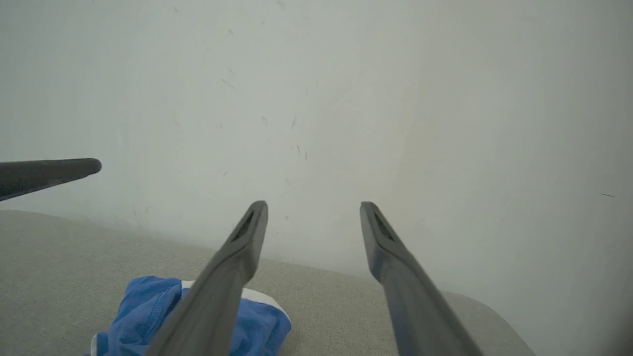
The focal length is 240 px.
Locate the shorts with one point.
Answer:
(139, 302)

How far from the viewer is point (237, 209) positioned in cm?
57.4

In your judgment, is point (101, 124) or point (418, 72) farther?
point (101, 124)

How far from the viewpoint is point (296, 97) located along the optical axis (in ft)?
1.618

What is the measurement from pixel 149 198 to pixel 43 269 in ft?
0.960

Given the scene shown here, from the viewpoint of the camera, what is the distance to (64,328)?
9.60 inches

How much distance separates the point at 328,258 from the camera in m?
0.575

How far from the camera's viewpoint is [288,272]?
1.378ft

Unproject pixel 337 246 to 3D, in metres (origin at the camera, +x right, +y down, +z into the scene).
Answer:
(0.053, 0.160, 0.564)

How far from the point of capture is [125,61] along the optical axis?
1.705 ft

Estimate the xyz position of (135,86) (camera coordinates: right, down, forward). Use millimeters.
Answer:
(-394, -200, 532)

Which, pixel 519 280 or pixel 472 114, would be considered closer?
pixel 472 114

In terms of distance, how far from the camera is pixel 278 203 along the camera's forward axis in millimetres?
557

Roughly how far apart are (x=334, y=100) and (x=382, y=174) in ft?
0.587

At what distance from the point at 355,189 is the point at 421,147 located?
15.6 cm

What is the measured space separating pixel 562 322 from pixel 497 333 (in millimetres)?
362

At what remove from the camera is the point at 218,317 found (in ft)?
0.202

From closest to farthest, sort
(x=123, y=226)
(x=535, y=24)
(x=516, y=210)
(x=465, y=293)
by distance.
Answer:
1. (x=535, y=24)
2. (x=516, y=210)
3. (x=465, y=293)
4. (x=123, y=226)
